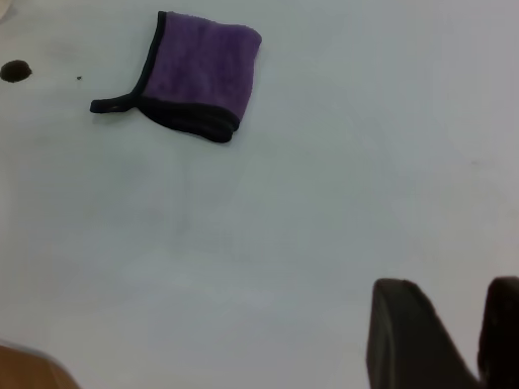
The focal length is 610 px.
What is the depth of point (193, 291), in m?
0.48
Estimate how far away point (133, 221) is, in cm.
50.4
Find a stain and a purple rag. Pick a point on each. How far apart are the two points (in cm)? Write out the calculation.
Stain: at (15, 72), depth ≈ 57.6 cm
Purple rag: at (193, 88), depth ≈ 56.4 cm
Offset in the image plane ≈ 16.7 cm
Depth offset = 57.6 - 56.4 = 1.2 cm
Straight-line distance = √(offset in the image plane² + depth offset²) = √(16.7² + 1.2²) = 16.7 cm
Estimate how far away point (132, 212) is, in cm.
50.8
